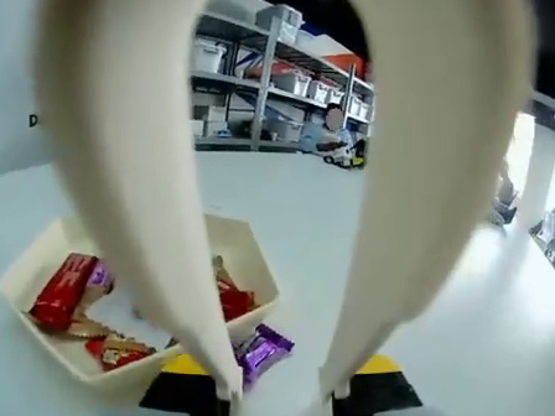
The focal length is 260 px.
Find the distance between the white tabletop at pixel (461,347) and the camera. I need it in centimeters.
15.7 cm
camera to the spot at (84,299) distance pls
I need it in centimeters.
12.3 cm
Measured from the camera, is the purple-wrapped snack at pixel (264,352) farther than the spot at (337,139)?
no
Camera-to-spot at (229,92) range, in centimeters?
265.8 cm
what depth is the spot at (114,325) at
I need it in centimeters.
11.0 cm
How far off is the white tabletop at pixel (461,347) from the purple-wrapped snack at pixel (264,352), in centimeters?
16.9 cm
Let me know the depth of the spot at (243,109). I need it in centimeters.
282.6 cm
Report the point-to-point distance between the spot at (447,294) and the spot at (337,139). I need it in centimeters.
217.8 cm
